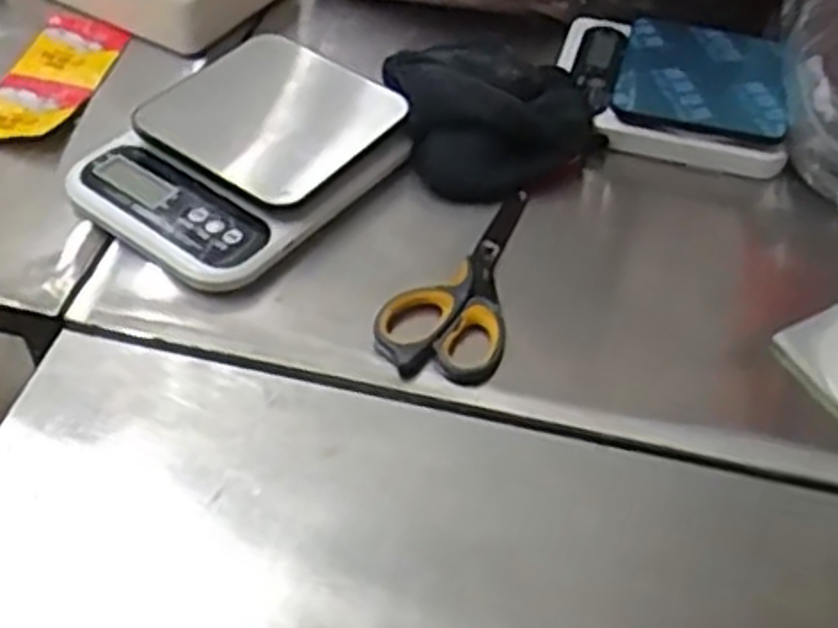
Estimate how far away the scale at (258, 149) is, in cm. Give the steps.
Opposite edges: (126, 245), (350, 70)
True size ~ 18.8 cm
Apparent size = sqrt((350 - 126)**2 + (245 - 70)**2) = 284 px
Focal length ~ 1020 px
Depth = focal length * true size / apparent size = 1020 * 18.8 / 284 = 67.5 cm
